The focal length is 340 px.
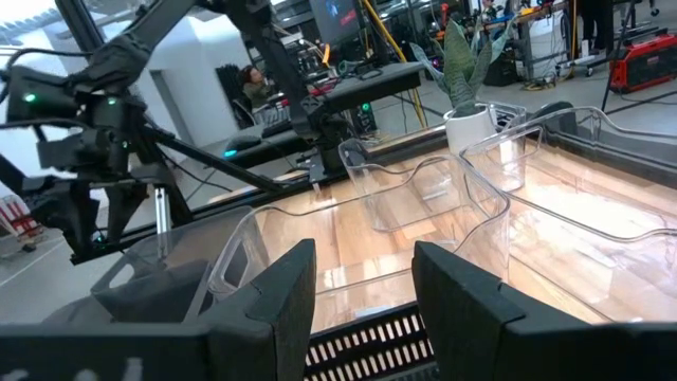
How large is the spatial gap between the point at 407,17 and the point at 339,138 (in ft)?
11.210

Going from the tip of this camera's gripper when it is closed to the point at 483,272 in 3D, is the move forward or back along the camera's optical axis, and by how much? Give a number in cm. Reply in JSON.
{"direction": "back", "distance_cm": 2.8}

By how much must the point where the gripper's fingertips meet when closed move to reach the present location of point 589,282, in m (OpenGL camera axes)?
(0.212, -0.061, -0.189)

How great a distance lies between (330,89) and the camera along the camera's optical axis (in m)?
1.087

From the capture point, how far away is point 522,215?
41.9 cm

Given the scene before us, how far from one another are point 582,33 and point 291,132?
3.804 m

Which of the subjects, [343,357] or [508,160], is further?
[508,160]

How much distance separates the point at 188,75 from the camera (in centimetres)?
398.4

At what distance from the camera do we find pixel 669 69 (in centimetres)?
265.0

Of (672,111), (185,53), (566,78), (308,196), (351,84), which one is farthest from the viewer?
(185,53)

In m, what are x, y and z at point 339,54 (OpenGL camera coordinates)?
(0.011, 0.534, -1.328)

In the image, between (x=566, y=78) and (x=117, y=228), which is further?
(x=566, y=78)

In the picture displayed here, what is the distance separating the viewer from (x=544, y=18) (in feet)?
11.166

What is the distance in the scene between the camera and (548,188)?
1.490 ft

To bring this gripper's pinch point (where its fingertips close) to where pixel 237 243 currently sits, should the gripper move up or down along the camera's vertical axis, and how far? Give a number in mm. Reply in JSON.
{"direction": "down", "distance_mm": 34}

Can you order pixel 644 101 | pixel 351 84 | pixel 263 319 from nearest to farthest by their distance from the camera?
1. pixel 263 319
2. pixel 351 84
3. pixel 644 101

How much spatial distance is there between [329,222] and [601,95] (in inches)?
126.76

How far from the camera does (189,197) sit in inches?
30.57

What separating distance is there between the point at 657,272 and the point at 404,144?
498mm

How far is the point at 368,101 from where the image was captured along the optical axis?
1.023 m

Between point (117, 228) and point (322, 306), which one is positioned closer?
point (322, 306)

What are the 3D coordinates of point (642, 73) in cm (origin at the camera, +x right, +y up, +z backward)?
(240.3, 92.8, -266.0)

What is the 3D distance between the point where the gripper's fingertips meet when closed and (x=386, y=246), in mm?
350

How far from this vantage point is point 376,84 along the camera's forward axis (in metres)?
1.007

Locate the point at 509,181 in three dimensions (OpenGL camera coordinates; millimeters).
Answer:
(257, 16, -506)

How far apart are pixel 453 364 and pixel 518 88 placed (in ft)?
14.208

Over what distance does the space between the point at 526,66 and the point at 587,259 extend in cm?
390.2
